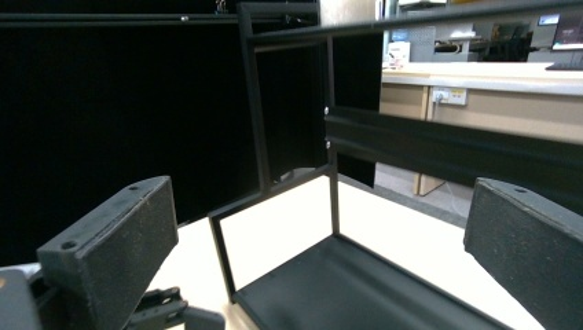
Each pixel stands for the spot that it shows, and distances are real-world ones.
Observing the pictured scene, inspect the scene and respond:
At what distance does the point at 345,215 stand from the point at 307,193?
11.6cm

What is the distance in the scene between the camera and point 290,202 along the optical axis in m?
0.626

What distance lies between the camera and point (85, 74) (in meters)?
1.084

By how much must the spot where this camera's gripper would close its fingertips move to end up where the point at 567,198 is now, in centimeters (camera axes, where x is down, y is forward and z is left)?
(1.8, 10.7, -19.5)

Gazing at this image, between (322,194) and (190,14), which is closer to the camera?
(322,194)

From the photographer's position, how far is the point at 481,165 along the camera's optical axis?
26.4 cm

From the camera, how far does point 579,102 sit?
1188mm

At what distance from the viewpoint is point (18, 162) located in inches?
41.13

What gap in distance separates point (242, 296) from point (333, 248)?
157mm

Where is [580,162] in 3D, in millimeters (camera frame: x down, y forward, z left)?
(-1, 208, -203)

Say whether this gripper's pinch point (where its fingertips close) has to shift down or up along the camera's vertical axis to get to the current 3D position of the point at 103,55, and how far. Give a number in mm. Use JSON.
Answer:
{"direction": "up", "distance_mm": 411}

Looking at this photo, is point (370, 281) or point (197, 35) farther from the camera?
point (197, 35)

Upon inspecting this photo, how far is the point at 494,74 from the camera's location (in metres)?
1.426

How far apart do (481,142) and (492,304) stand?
23.2cm

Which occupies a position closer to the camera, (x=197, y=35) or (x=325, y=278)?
(x=325, y=278)

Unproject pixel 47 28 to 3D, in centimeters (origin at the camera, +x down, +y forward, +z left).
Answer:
(-45.9, 99.6, 81.6)

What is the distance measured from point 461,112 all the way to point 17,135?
1912mm

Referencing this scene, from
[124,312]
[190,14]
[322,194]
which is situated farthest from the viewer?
[190,14]

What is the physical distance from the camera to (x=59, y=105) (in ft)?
3.495

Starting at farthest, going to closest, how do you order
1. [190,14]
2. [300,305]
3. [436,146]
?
[190,14] > [300,305] > [436,146]

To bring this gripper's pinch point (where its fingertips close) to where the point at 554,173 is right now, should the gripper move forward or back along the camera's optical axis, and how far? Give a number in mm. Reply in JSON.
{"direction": "forward", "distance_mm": 108}

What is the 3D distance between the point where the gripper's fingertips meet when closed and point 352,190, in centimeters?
57.1

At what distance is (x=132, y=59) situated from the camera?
1149 mm

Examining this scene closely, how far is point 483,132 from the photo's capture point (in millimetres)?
258

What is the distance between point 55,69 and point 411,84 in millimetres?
1631

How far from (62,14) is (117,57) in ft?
0.639

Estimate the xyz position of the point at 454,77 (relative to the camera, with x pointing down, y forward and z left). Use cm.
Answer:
(-43.6, 148.6, -81.7)
